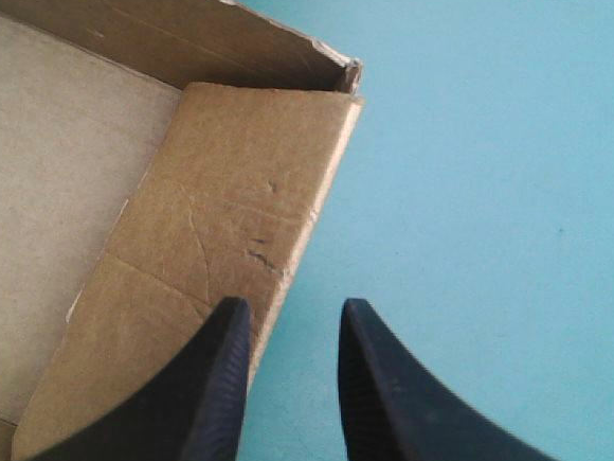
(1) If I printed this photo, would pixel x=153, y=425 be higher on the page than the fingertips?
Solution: no
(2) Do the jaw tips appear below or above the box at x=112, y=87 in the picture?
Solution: below
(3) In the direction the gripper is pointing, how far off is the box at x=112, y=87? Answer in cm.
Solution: 17.1
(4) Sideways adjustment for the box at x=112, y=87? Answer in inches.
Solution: 3.7 left
